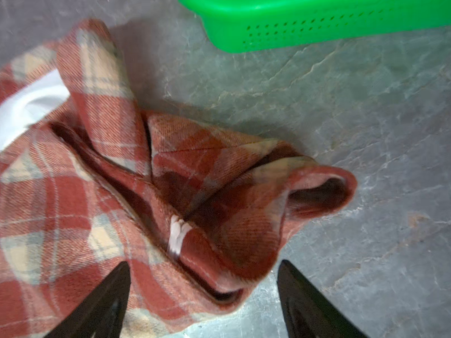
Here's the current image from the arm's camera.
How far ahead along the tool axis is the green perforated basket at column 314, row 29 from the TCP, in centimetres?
13.8
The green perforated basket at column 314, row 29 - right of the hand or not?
Yes.
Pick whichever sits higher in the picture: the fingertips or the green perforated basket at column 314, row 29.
The green perforated basket at column 314, row 29.
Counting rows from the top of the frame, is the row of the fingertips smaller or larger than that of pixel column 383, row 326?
Smaller.
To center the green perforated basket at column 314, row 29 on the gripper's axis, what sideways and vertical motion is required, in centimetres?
right by 10.3, up by 11.2
